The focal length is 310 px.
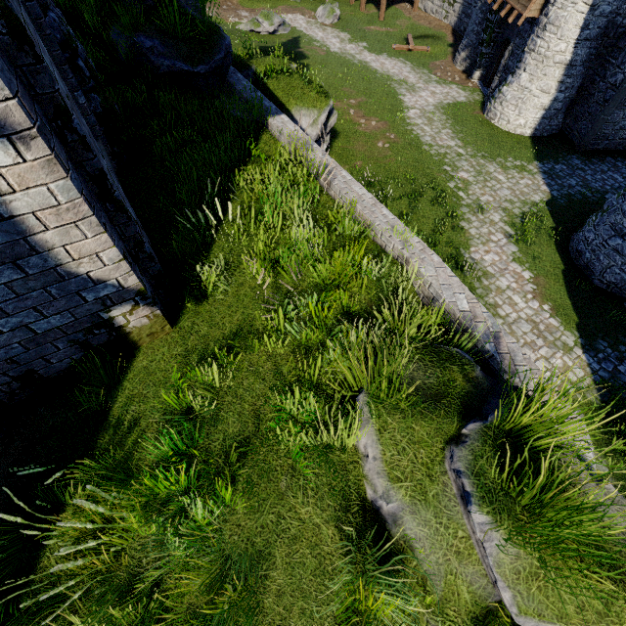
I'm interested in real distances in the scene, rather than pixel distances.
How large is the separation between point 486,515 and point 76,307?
14.7ft

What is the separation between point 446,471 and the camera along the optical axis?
3.14 m

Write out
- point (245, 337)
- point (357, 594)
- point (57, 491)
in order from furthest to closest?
point (245, 337)
point (57, 491)
point (357, 594)

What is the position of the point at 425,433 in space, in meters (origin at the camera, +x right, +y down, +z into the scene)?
(1.21, 1.29, 3.35)

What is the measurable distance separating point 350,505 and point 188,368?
2472mm

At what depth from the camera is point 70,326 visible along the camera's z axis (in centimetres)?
354

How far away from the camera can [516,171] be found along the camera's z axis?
16.0m

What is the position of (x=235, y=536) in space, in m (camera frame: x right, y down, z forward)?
(-0.81, 2.33, 3.26)

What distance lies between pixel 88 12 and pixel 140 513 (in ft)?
36.0

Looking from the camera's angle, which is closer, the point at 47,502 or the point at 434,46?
the point at 47,502

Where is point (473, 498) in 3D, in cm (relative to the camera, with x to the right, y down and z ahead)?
(143, 165, 278)

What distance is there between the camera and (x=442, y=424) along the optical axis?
3.37 metres

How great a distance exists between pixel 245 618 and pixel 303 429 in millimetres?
1701

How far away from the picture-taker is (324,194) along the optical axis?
679cm

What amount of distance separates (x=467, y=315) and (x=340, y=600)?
4.00 meters

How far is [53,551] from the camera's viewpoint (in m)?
3.15

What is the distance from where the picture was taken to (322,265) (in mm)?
5016

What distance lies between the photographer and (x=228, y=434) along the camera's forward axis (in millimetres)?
3818

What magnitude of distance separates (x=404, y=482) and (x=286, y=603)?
159 centimetres

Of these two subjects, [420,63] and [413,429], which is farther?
[420,63]

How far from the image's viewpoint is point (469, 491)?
2.83m

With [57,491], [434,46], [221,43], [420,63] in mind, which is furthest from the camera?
[434,46]

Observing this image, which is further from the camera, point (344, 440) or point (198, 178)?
point (198, 178)
